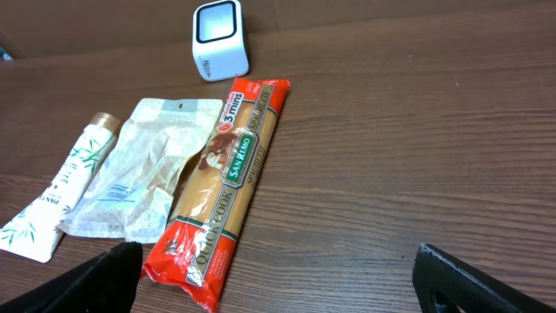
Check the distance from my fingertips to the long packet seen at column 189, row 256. It's 7.7 inches.
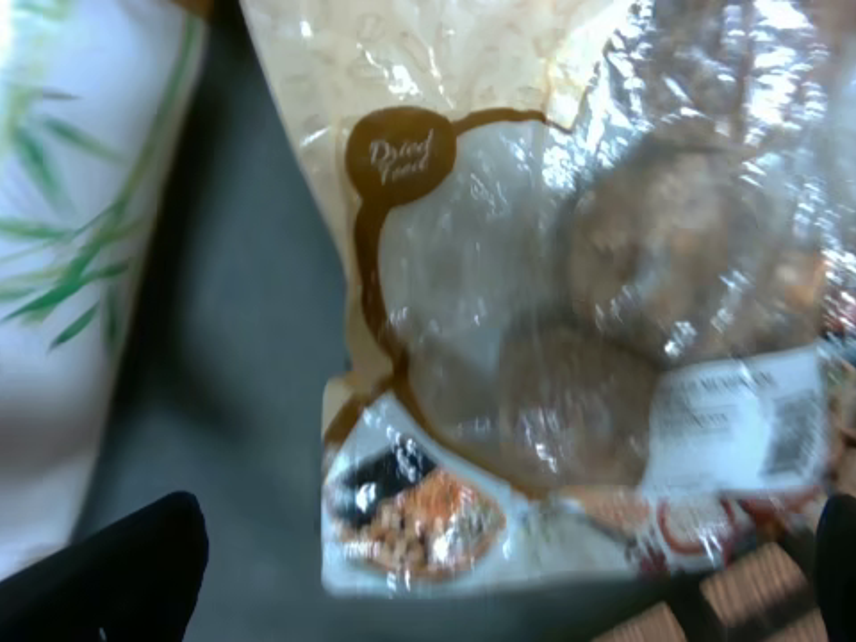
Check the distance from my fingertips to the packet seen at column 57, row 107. It's 3.8 inches.
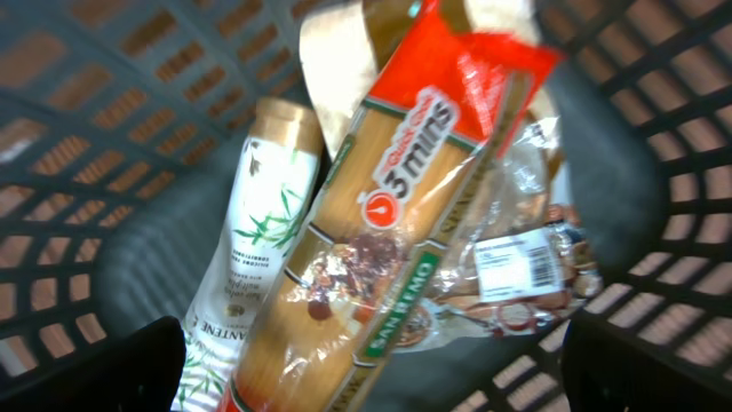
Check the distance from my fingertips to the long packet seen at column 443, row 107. It's 5.0 inches.
